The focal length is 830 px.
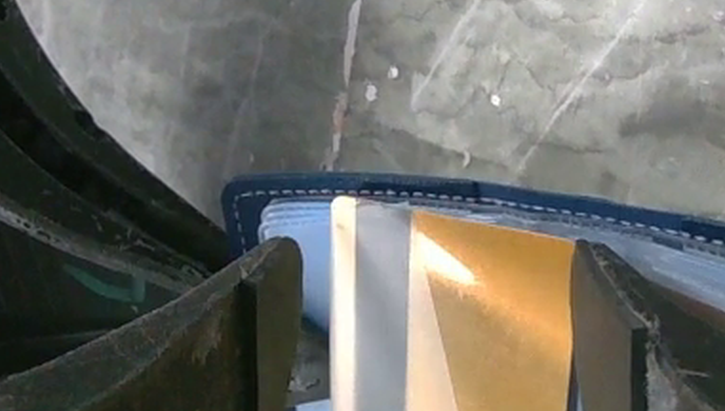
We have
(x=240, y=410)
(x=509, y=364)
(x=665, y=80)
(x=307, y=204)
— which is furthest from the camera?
(x=307, y=204)

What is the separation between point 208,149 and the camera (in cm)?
24.4

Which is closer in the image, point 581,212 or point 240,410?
point 240,410

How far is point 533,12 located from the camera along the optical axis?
15.3cm

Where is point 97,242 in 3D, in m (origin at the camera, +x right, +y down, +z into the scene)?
(-0.052, 0.007, 0.173)

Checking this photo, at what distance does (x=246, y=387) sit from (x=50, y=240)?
0.230 ft

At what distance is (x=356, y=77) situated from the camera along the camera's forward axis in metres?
0.192

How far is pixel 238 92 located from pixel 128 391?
0.151 m

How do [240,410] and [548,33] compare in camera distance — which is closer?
[240,410]

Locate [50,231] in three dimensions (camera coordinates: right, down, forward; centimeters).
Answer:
(-5.9, 0.5, 16.7)

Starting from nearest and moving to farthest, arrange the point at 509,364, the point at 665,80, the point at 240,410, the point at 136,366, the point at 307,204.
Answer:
the point at 136,366, the point at 240,410, the point at 665,80, the point at 509,364, the point at 307,204

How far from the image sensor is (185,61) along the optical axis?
0.798ft

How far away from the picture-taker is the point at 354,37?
0.624 feet

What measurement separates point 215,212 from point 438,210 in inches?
3.92

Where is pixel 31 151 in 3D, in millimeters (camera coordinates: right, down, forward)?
(-71, -12, 189)

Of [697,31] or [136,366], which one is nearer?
[136,366]

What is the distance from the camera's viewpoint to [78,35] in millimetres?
288

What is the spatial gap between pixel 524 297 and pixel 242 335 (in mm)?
61

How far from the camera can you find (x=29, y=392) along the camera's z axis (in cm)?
8.8

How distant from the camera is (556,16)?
0.490 ft

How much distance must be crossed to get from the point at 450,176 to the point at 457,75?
0.072ft

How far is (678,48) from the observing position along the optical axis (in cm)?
13.3
